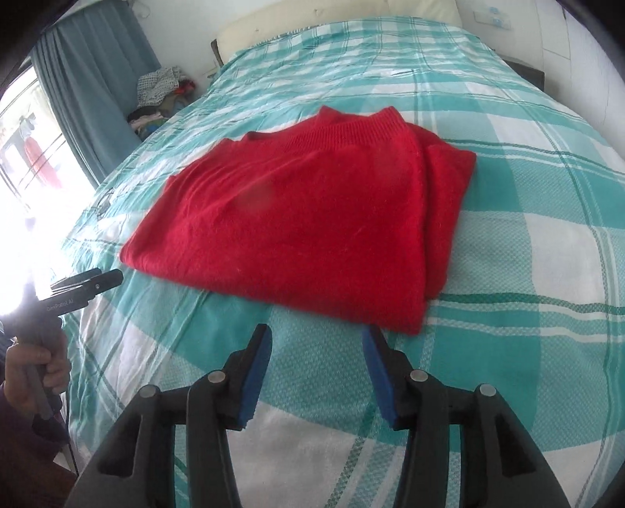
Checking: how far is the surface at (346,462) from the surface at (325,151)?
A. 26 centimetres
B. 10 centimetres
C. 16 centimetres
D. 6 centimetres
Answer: A
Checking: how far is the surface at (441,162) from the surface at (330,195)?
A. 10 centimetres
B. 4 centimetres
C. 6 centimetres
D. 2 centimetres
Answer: A
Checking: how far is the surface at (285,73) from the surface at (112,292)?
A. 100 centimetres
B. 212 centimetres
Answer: A
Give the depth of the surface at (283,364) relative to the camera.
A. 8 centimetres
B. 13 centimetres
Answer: B
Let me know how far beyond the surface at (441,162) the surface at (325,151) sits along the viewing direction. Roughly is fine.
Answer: 6 centimetres.
